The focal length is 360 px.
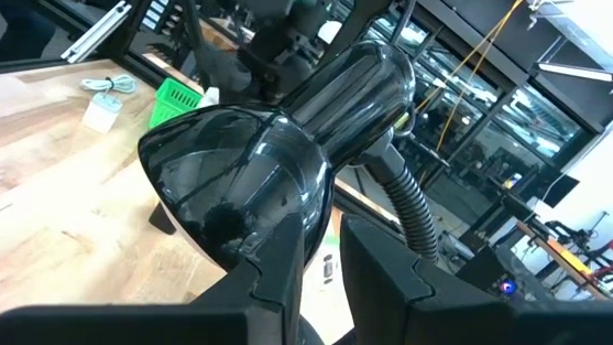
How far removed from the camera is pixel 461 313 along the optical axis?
46 mm

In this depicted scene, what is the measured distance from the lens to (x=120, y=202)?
14.67 inches

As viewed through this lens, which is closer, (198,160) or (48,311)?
(48,311)

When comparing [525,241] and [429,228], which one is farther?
[525,241]

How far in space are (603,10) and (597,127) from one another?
1.50 meters

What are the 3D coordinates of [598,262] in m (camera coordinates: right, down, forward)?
(2.550, 0.790, 3.205)

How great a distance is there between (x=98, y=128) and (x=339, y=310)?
386 millimetres

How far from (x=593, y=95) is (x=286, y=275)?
5325mm

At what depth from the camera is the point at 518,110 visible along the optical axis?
431.1 centimetres

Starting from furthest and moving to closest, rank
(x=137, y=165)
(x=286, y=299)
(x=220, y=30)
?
(x=220, y=30) → (x=137, y=165) → (x=286, y=299)

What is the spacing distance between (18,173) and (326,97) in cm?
30.6

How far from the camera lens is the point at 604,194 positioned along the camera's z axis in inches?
160.99

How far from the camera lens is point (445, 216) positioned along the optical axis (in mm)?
4687

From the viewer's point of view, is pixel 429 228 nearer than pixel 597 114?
Yes

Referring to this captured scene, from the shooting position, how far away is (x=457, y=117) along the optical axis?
445.8cm

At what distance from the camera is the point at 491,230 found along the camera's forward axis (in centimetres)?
382.2

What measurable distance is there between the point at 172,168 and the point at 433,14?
4599mm

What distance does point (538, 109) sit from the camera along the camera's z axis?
427.4cm

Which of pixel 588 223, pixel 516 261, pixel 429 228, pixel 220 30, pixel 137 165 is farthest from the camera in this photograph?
pixel 588 223

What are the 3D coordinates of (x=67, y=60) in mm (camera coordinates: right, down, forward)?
(-371, -174, 538)

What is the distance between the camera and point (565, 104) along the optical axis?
4215mm

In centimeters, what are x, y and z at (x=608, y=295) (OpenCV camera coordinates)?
(224.1, 91.8, 273.0)

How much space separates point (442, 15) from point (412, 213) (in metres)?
4.52
